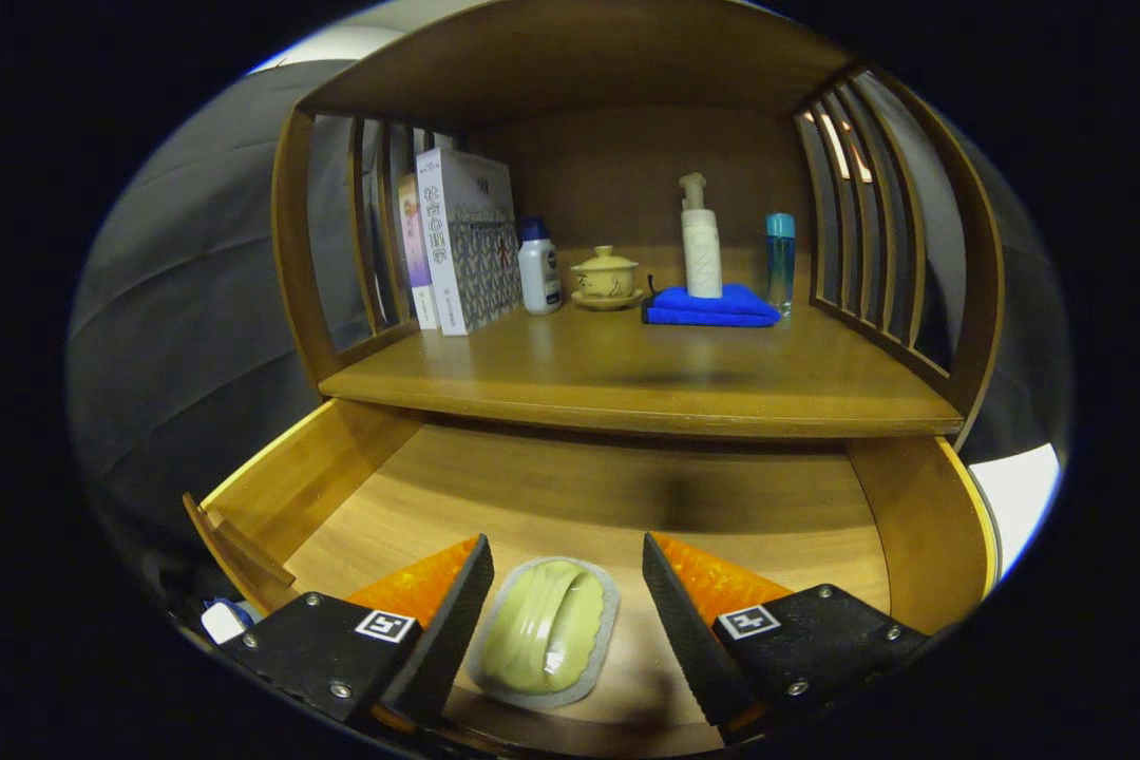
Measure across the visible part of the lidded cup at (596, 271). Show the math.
Real span ≈ 7.2 cm
Edge pixels: (574, 272), (636, 270)
Span in pixels = √((636 - 574)² + (272 - 270)²) = 62 px
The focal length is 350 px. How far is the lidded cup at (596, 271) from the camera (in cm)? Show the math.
Depth = focal length × real span / span in pixels = 350 × 7.2 / 62 = 40.6 cm
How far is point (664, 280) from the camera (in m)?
0.47
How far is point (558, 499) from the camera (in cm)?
27.6
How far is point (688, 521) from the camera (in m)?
0.24
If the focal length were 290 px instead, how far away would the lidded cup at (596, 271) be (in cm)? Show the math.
Depth = focal length × real span / span in pixels = 290 × 7.2 / 62 = 33.7 cm
